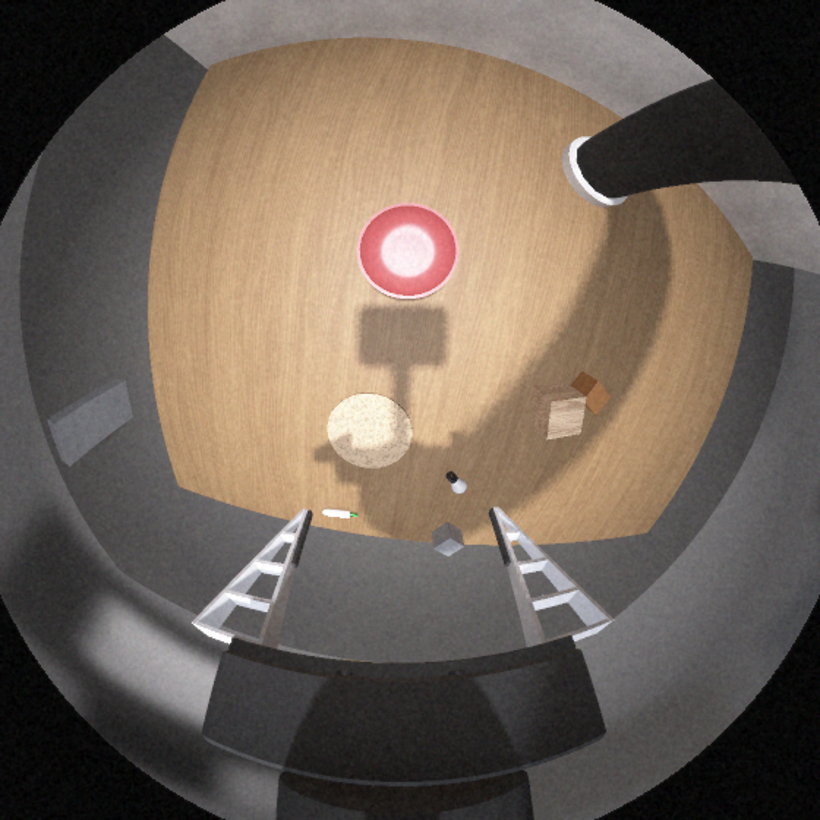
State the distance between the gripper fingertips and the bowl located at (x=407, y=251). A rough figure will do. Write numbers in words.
Nine inches.
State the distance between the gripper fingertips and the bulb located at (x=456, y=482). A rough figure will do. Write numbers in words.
Eight inches.
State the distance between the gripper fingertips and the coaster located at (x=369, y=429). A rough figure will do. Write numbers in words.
Seven inches.
